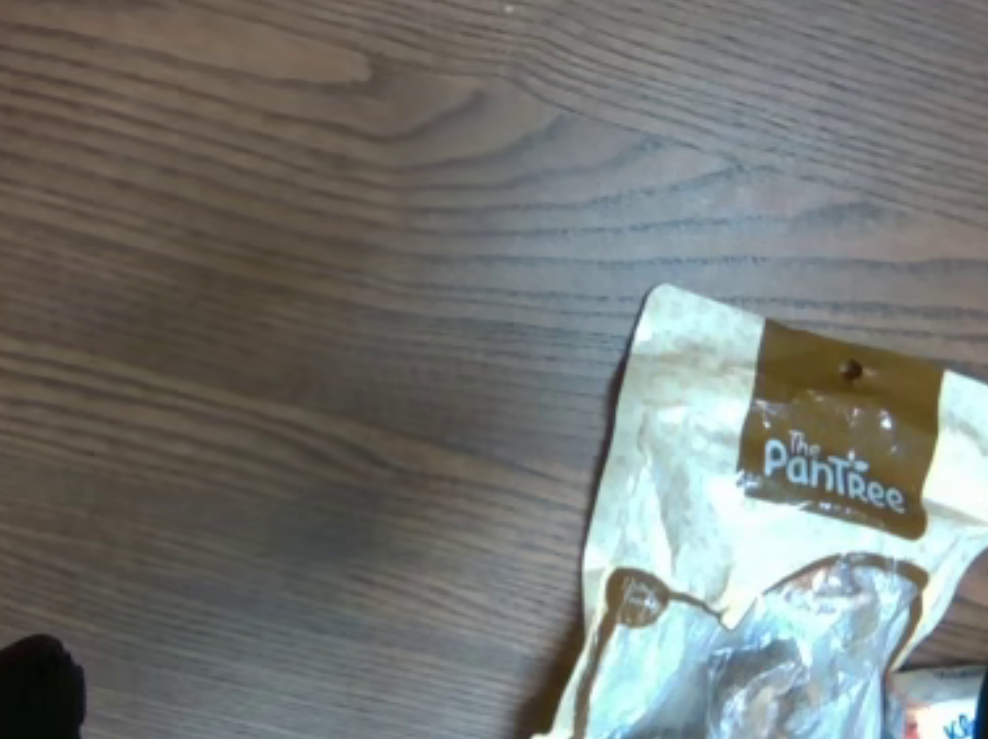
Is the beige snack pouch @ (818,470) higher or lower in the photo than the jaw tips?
higher
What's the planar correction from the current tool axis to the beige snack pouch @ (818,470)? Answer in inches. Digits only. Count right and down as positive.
(+4.1, +3.2)
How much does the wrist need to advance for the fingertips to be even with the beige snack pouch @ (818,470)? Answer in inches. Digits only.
7.0
